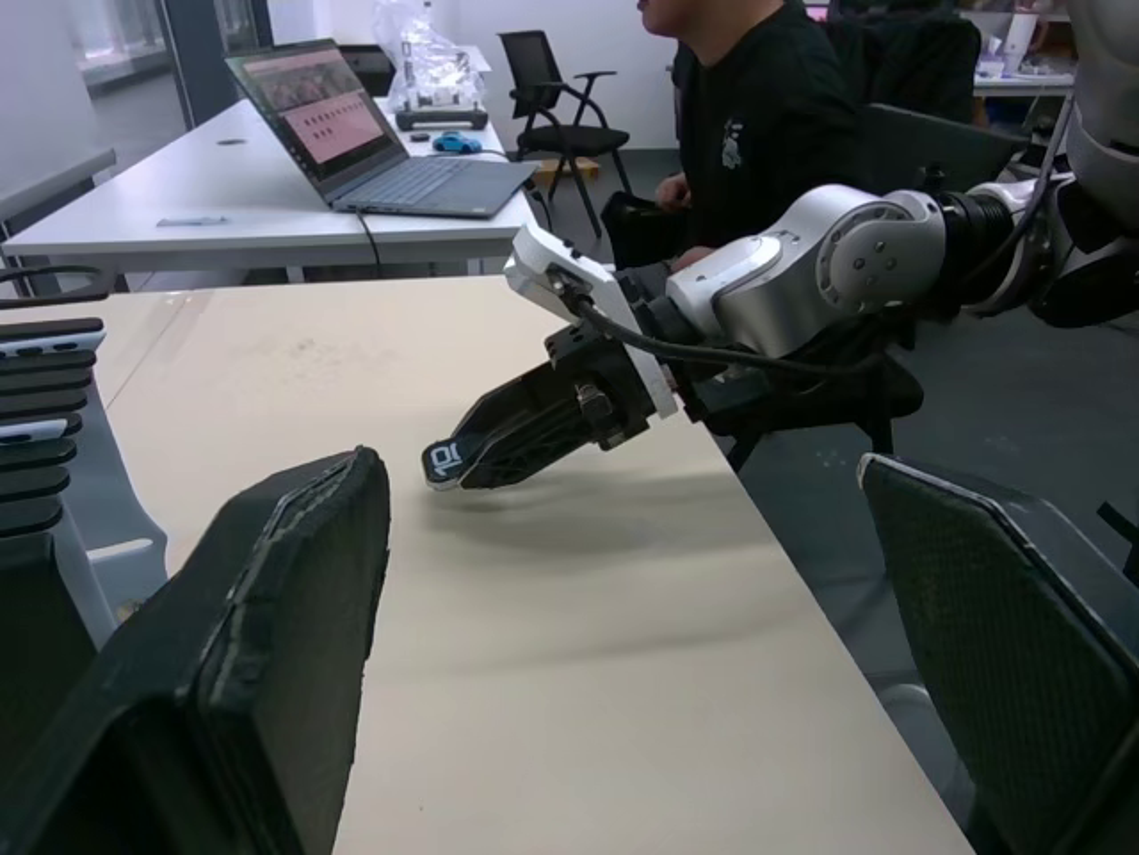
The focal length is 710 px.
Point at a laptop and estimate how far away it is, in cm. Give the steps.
Position in the image: (303, 88)
Edge pixels: (228, 61), (485, 218)
Size in pixels = sqrt((485 - 228)^2 + (218 - 61)^2) = 301 px
True size ≈ 34.8 cm
Depth = focal length * true size / size in pixels = 710 * 34.8 / 301 = 82.1 cm
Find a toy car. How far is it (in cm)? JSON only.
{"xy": [452, 141], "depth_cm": 107.4}
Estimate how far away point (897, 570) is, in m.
0.092
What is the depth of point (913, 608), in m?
0.088
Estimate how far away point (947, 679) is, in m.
0.081
